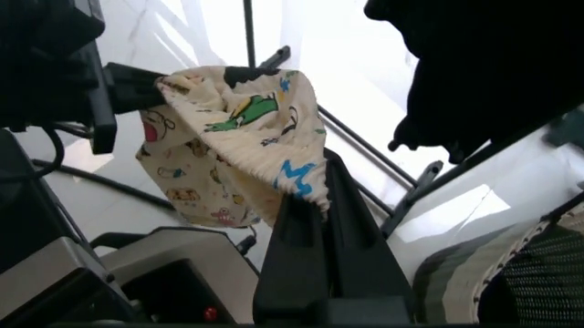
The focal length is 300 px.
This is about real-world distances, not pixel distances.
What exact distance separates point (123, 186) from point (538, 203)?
1.36 m

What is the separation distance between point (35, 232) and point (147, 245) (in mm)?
283

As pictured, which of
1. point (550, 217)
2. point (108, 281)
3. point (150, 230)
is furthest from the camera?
point (150, 230)

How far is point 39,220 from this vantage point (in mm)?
369

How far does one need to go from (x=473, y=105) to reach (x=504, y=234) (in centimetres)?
29.6

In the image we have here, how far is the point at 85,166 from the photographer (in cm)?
90.7

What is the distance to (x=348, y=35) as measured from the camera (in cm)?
120.4

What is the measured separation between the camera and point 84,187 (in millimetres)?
882

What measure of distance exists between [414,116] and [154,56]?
3.146 feet

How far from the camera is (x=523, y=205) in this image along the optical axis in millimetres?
995

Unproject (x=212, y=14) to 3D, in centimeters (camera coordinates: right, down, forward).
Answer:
(-32.6, -61.2, 119.6)

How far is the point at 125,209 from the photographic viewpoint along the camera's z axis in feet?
2.85

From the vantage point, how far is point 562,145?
107.5 centimetres

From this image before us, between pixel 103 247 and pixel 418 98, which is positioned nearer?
pixel 418 98

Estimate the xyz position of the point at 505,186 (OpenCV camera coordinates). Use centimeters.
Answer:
(73.6, 7.7, 101.5)

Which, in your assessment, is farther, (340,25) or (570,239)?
(340,25)

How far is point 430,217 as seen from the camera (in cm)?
95.3

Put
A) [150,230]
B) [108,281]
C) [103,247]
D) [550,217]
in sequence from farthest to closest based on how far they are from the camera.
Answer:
[150,230]
[103,247]
[550,217]
[108,281]

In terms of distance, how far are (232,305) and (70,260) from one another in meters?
0.33

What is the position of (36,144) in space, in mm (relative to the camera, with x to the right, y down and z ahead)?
(-811, -62, 920)

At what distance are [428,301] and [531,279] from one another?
1.140 ft

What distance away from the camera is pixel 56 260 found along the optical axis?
35.3 centimetres

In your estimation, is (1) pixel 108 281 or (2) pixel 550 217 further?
(2) pixel 550 217
